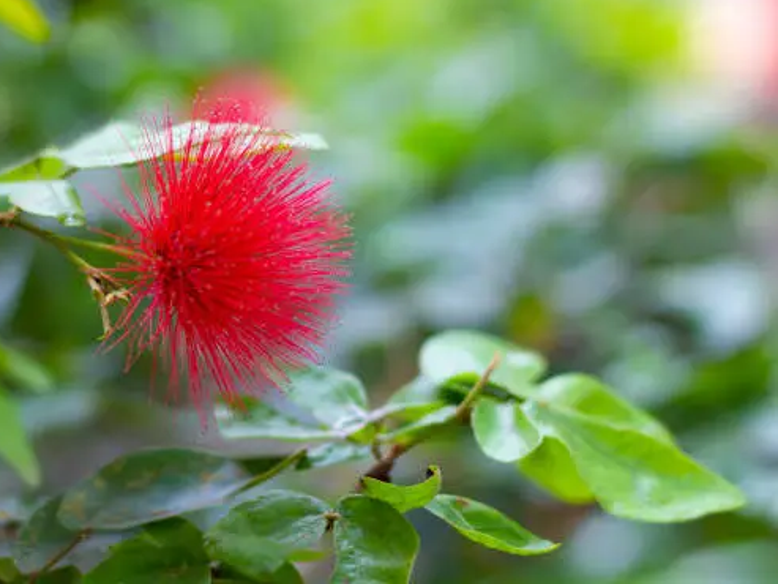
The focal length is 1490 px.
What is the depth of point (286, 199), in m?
0.328
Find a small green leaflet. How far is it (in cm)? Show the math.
Pixel: (488, 526)
Edge pixels: (430, 502), (554, 550)
Size in the image = sqrt((554 - 430)^2 + (550 - 502)^2) = 133 px
True size ≈ 2.7 cm
Depth = focal length * true size / size in the image = 1490 * 2.7 / 133 = 30.2 cm
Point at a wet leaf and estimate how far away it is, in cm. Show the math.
Pixel: (149, 488)
Edge pixels: (60, 509), (242, 469)
Size in the image = sqrt((242 - 60)^2 + (509 - 469)^2) = 186 px
True size ≈ 4.1 cm
Depth = focal length * true size / size in the image = 1490 * 4.1 / 186 = 32.8 cm
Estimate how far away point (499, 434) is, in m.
0.313
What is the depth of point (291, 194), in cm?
32.6
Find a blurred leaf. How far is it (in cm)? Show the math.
Pixel: (171, 141)
Edge pixels: (57, 153), (316, 134)
Size in the image = sqrt((316 - 57)^2 + (153 - 134)^2) = 260 px
True size ≈ 5.6 cm
Depth = focal length * true size / size in the image = 1490 * 5.6 / 260 = 32.1 cm
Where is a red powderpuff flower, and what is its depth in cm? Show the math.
Pixel: (228, 261)
Edge pixels: (228, 119), (228, 396)
Size in the image = 396 - 119 = 277 px
True size ≈ 6.0 cm
Depth = focal length * true size / size in the image = 1490 * 6.0 / 277 = 32.3 cm
